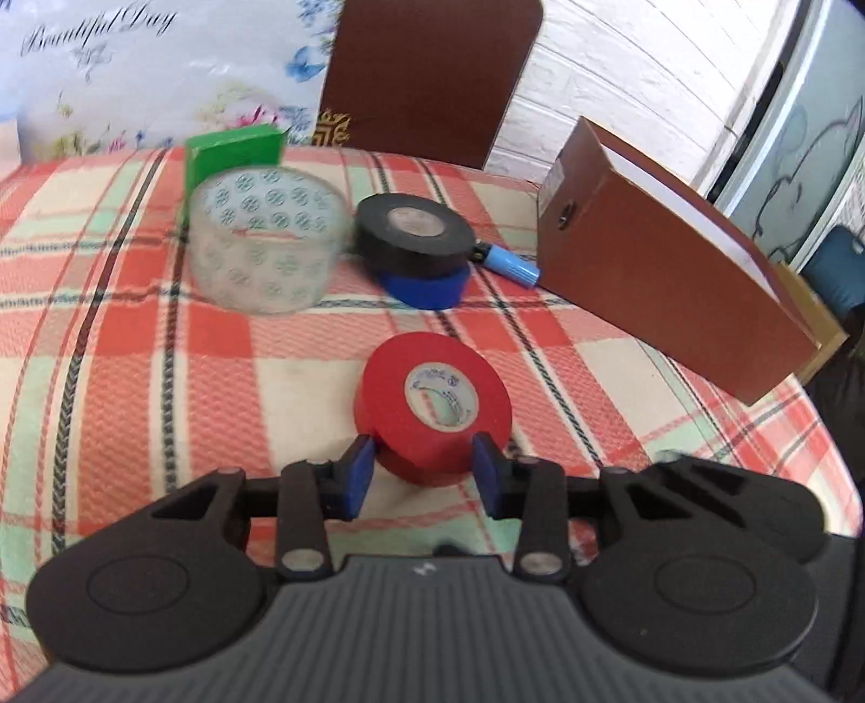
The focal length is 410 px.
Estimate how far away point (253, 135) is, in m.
0.202
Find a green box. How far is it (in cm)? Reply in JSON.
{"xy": [233, 149], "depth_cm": 19.6}
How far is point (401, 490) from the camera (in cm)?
15.7
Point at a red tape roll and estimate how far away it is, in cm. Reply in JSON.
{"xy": [433, 398], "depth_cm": 16.4}
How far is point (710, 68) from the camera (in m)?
0.412
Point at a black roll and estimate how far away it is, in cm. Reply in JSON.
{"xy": [414, 233], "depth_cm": 23.2}
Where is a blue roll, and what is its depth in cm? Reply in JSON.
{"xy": [427, 287], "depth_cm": 23.4}
